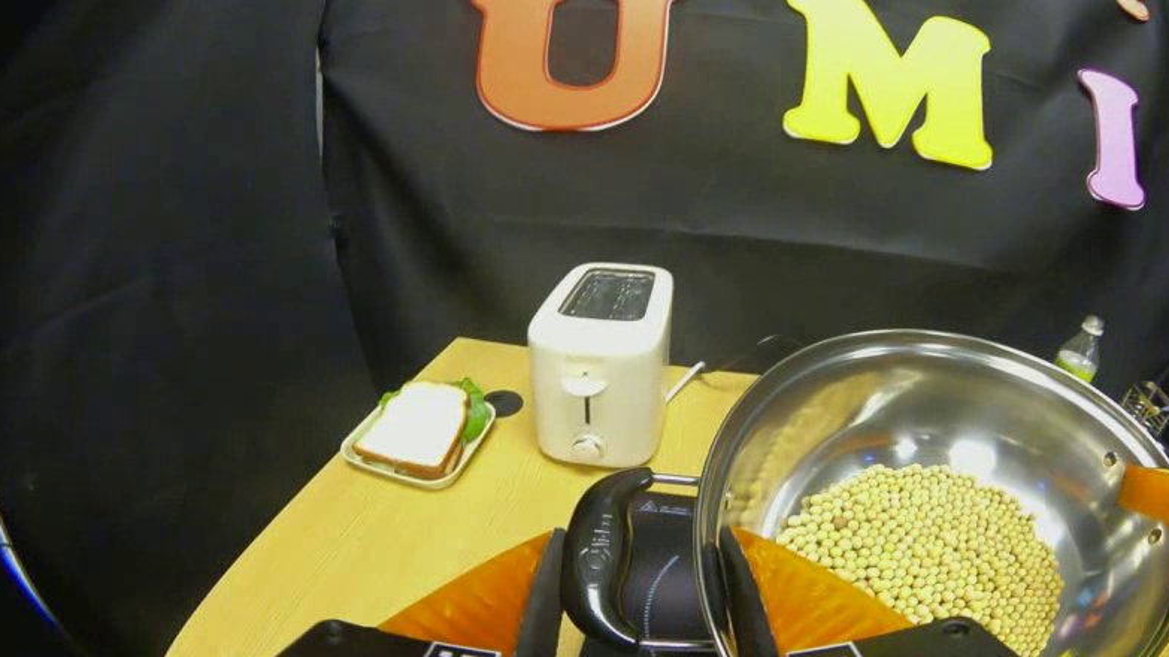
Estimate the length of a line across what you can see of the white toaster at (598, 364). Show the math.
Real span ≈ 11.5 cm
Edges: (530, 361), (666, 367)
Span in the image = sqrt((666 - 530)^2 + (367 - 361)^2) = 136 px
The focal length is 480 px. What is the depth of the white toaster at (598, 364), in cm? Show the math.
Depth = focal length * real span / span in the image = 480 * 11.5 / 136 = 40.6 cm
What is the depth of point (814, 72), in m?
0.54
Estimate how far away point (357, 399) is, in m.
0.68
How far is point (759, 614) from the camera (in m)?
0.09
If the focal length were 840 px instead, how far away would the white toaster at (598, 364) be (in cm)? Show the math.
Depth = focal length * real span / span in the image = 840 * 11.5 / 136 = 71.0 cm
